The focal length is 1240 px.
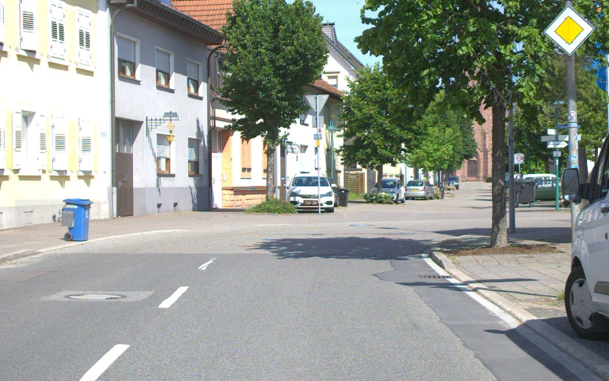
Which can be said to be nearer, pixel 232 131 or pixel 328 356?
pixel 328 356

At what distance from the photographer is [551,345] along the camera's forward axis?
11.2 metres

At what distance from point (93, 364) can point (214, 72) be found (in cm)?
4030

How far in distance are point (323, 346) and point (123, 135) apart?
28.1 meters

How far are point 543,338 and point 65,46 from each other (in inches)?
983

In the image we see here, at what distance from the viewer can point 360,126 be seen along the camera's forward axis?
75598 millimetres

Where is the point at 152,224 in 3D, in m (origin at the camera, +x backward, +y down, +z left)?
(-34.65, 0.94, 4.24)

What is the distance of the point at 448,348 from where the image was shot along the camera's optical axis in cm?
1096

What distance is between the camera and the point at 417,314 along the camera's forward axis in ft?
45.1

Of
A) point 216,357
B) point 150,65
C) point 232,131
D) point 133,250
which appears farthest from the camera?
point 232,131

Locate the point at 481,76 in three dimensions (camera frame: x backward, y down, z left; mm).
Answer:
(-20935, -1898, -2985)

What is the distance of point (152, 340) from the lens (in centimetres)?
1149

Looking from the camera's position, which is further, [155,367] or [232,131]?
[232,131]

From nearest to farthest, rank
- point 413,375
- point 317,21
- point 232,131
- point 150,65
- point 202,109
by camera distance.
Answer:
point 413,375
point 150,65
point 317,21
point 202,109
point 232,131

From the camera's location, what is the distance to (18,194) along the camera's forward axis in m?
31.4

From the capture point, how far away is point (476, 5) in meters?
22.7

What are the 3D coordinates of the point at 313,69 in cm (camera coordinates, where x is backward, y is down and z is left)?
(-4480, -431, -31)

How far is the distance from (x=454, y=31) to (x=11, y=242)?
11276 mm

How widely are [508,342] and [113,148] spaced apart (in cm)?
2788

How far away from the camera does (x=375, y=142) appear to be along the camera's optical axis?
251ft

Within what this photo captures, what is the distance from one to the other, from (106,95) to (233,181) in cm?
1686

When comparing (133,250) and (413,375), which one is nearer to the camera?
(413,375)

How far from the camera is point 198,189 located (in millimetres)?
46912
